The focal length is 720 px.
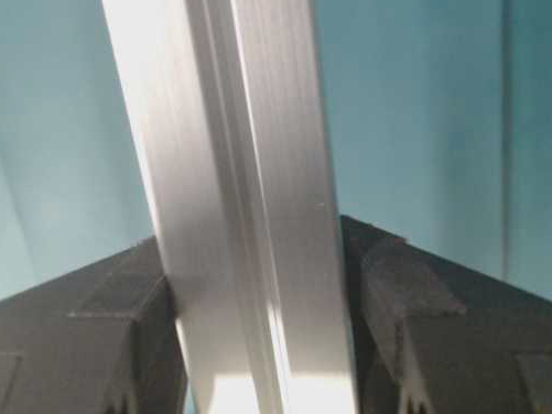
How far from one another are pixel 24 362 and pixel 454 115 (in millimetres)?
426

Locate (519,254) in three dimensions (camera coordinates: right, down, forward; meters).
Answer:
(0.174, 0.034, 0.516)

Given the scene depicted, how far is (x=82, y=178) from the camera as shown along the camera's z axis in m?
0.477

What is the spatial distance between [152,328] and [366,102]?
384 millimetres

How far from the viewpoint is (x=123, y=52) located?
0.105 m

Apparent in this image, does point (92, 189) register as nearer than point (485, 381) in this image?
No

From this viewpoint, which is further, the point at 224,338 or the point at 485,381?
the point at 224,338

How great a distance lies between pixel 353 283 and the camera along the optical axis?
127mm

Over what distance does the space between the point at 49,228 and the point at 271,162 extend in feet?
1.347

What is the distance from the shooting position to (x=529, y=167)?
0.490m

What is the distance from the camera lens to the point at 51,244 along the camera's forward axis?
19.52 inches

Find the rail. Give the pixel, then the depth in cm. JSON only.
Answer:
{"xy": [233, 174], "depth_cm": 11.2}

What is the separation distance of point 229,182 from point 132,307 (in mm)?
27

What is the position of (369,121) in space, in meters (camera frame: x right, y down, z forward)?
(0.062, -0.056, 0.473)

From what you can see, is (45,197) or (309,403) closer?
(309,403)

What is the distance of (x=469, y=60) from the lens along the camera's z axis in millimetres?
458

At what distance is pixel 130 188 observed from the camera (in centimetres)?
48.1

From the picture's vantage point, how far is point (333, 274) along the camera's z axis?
0.117 meters
